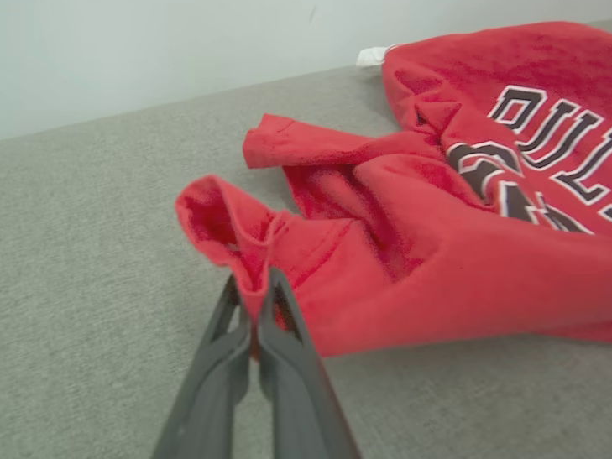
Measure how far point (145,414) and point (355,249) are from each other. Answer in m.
0.103 m
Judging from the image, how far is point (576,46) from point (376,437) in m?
0.244 m
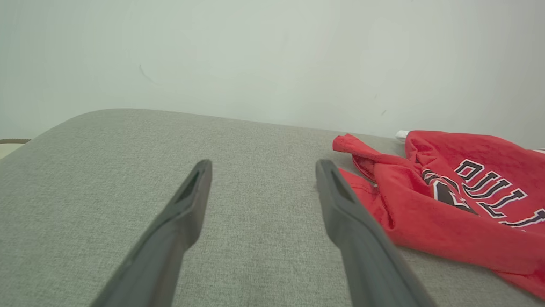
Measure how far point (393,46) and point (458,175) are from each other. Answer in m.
0.332 m
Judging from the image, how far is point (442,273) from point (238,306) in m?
0.165 m
